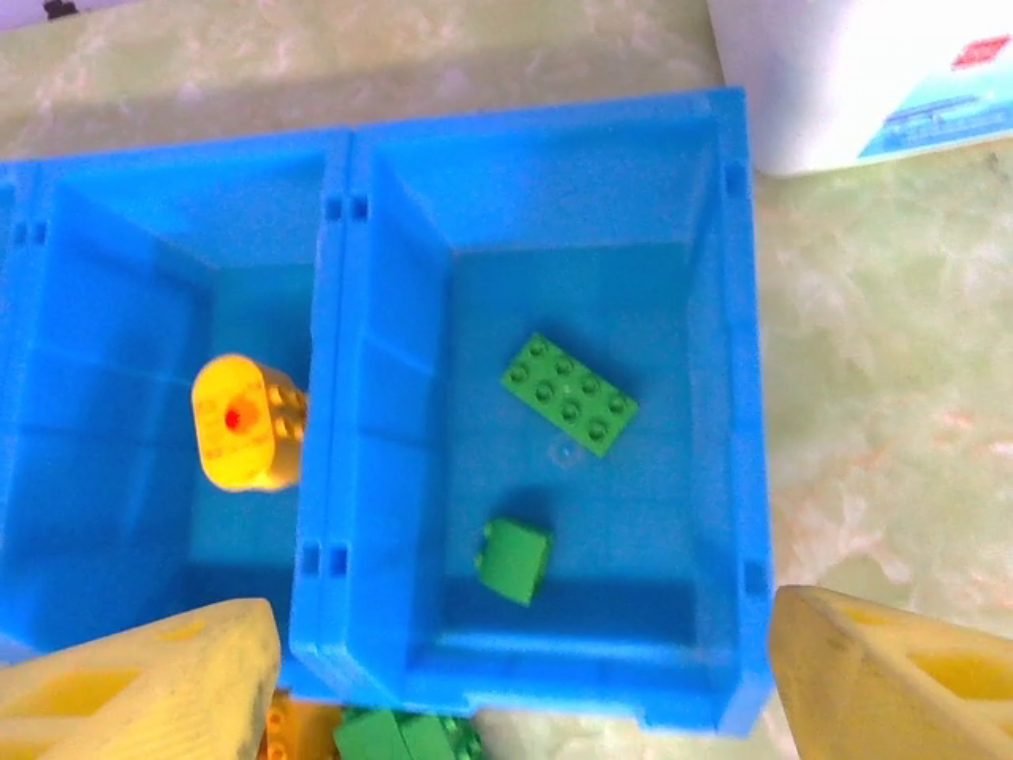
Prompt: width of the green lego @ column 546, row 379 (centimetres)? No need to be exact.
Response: Somewhere near 3 centimetres.

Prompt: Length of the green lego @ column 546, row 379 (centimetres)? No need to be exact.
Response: Roughly 6 centimetres at its longest.

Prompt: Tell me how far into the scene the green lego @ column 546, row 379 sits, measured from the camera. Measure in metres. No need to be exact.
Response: It's about 0.31 metres away.

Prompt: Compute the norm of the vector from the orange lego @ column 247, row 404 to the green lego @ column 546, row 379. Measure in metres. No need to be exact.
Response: It's about 0.14 metres.

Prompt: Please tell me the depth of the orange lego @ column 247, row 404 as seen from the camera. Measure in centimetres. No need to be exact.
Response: About 29 centimetres from the camera.

